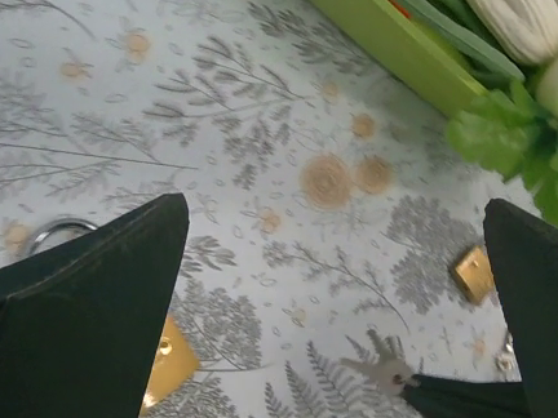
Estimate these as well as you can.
the key at pixel <381, 370> forward offset from the jaw tips along the tool axis: 26 millimeters.
fingertips to the small brass padlock at pixel <474, 274> along approach axis: 99 millimeters.
